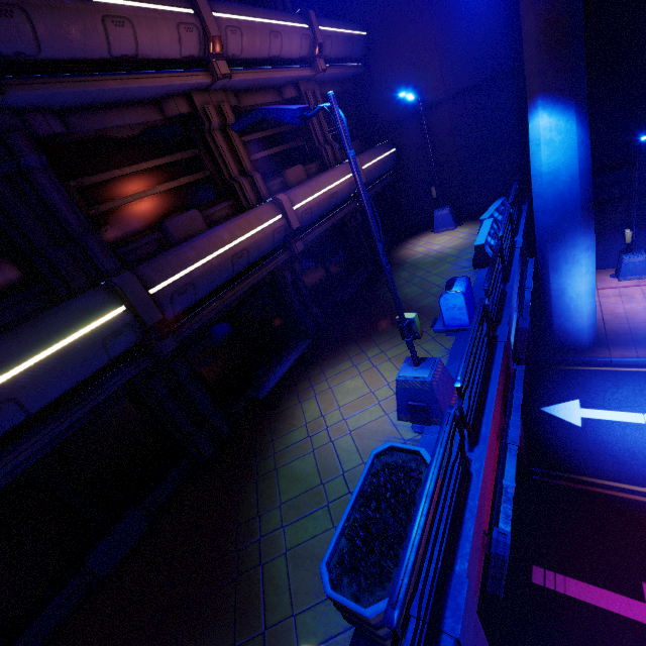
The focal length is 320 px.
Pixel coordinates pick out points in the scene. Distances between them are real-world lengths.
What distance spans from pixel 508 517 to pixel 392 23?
17.5 m

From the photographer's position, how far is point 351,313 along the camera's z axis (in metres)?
11.9

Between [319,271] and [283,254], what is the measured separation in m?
3.16

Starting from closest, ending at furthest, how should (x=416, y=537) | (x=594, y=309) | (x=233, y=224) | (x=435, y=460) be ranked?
(x=416, y=537) → (x=435, y=460) → (x=233, y=224) → (x=594, y=309)

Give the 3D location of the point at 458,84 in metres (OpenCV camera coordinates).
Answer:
(5.79, -10.18, 13.77)

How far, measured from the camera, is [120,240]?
22.9 ft

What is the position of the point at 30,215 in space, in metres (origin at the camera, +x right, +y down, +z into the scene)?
(-4.96, -1.82, 5.48)

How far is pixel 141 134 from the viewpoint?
743cm

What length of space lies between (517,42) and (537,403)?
14.3m

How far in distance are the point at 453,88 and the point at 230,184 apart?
1133 cm

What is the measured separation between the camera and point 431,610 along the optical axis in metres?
3.69

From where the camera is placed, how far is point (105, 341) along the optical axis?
5527 mm

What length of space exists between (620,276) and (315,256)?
44.9ft

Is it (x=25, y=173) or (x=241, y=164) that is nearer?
(x=25, y=173)

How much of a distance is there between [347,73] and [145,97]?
31.7 feet

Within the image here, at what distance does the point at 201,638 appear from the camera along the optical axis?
4.70 m

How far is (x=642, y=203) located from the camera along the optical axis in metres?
13.7

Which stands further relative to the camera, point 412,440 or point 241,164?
point 241,164

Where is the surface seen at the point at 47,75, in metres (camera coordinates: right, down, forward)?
(-4.57, -4.11, 5.36)

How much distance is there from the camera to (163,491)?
284 inches

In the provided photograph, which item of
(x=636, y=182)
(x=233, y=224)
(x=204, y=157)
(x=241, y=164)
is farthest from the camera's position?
(x=636, y=182)

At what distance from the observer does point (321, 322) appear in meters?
11.5
